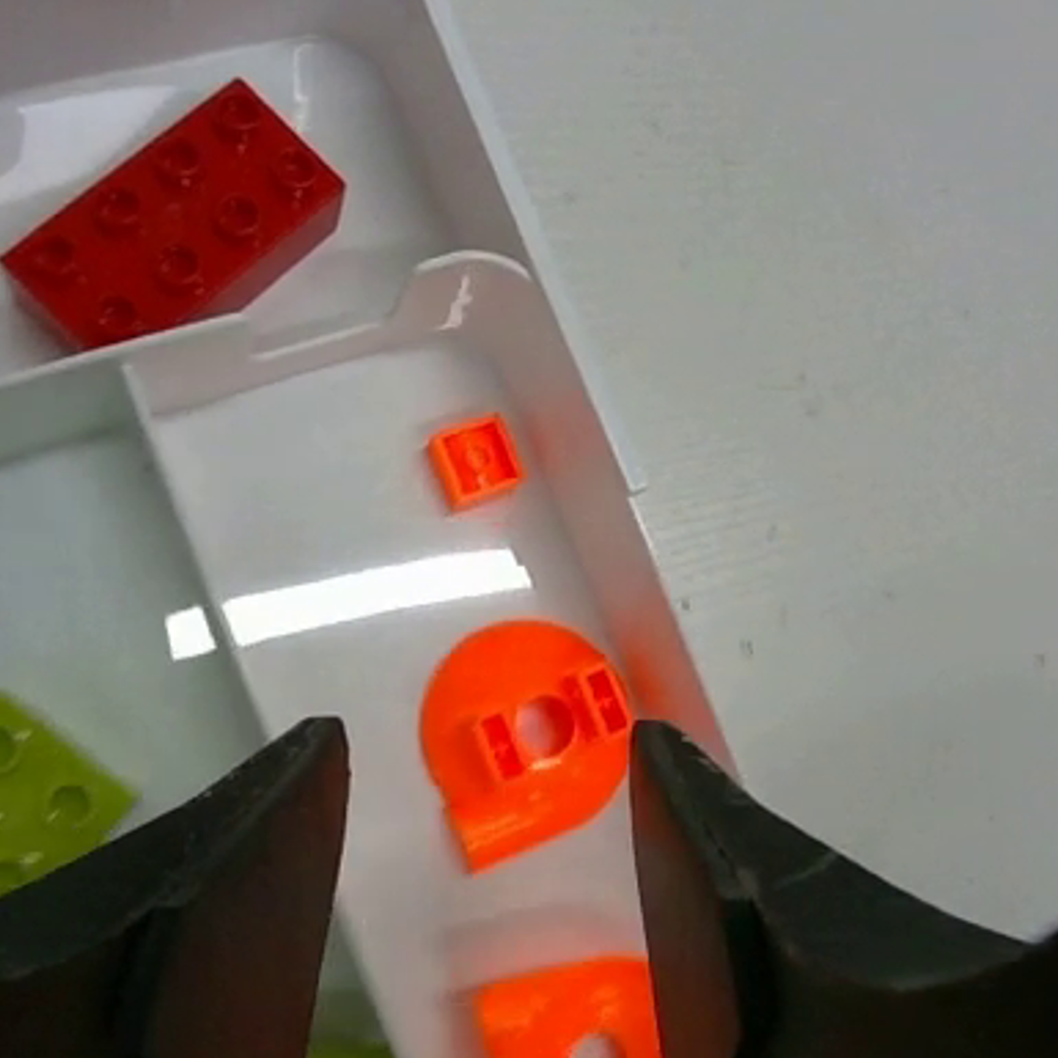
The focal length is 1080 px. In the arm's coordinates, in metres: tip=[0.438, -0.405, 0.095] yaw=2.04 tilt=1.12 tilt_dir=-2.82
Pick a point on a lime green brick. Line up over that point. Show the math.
Lime green brick: at (4, 803)
Going straight down, the gripper lands at: (406, 781)
Error right in the picture ≈ -0.074 m
Error up in the picture ≈ -0.006 m
Picture right, in the arm's axes = (cos(yaw), sin(yaw)) = (cos(2.04), sin(2.04)) = (-0.452, 0.892)
Picture up, in the arm's axes = (-sin(yaw), cos(yaw)) = (-0.892, -0.452)
Move = error right · picture right + error up · picture up = -0.074 · (-0.452, 0.892) + (-0.006) · (-0.892, -0.452) = (0.039, -0.063) m
Target = tip + move = (0.438, -0.405) + (0.039, -0.063) = (0.477, -0.468) m
Length of the move = √(0.039² + (-0.063)²) = 0.074 m
Lined up already (within 0.02 m)? 0.074 ≥ 0.02, so no
